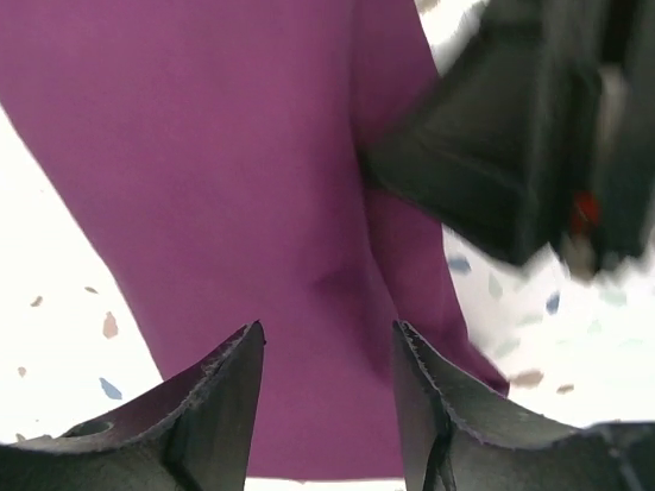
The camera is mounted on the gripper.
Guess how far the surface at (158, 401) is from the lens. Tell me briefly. It's 8.8cm away.
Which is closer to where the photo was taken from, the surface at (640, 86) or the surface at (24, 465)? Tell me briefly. The surface at (24, 465) sits closer.
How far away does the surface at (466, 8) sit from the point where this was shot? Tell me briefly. The depth is 20.7cm.
